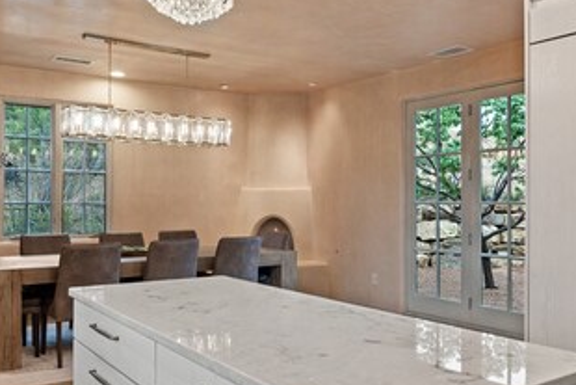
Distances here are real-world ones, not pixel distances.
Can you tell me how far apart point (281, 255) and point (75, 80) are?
3.16 meters

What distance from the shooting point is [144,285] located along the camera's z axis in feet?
8.11

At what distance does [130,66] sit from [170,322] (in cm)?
517

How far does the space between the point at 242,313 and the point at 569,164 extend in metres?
1.39

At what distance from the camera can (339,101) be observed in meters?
7.58

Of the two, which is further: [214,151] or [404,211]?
[214,151]

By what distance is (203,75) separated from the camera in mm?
6967

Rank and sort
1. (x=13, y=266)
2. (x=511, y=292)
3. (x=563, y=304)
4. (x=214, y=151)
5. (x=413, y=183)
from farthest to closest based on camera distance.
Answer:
1. (x=214, y=151)
2. (x=413, y=183)
3. (x=511, y=292)
4. (x=13, y=266)
5. (x=563, y=304)

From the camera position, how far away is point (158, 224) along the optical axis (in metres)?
7.45

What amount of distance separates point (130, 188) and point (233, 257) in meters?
2.52

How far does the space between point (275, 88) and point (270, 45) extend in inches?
87.3

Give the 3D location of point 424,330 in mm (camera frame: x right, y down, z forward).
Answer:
(381, 382, 1639)

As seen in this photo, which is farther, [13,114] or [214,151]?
[214,151]

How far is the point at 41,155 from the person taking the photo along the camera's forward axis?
265 inches

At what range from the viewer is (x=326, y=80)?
7.32 metres

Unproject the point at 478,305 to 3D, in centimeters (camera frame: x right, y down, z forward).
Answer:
(189, 112, 582)

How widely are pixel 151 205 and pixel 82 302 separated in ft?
17.0

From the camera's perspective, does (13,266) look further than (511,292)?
No

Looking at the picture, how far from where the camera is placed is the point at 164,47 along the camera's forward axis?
224 inches

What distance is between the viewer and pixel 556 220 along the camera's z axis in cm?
234

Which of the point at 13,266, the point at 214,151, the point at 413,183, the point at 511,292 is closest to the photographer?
the point at 13,266

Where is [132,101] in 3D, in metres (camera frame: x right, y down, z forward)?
(-1.83, -1.08, 7.28)

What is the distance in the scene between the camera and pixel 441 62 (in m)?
6.13
